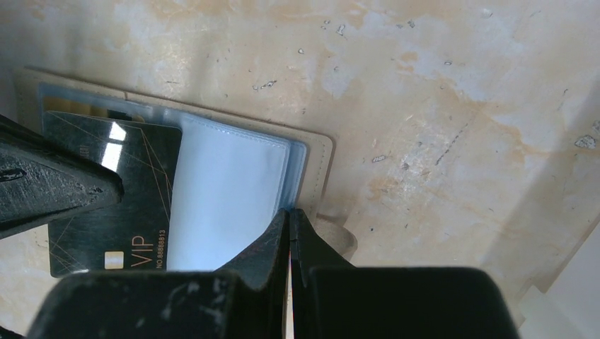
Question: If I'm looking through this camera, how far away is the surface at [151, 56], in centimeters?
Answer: 14 cm

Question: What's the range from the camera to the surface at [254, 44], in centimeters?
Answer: 14 cm

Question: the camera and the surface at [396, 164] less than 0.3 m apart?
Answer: Yes

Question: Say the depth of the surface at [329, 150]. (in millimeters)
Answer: 144 mm

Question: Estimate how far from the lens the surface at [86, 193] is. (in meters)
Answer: 0.13 m

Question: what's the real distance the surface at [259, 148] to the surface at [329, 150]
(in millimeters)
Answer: 33 mm

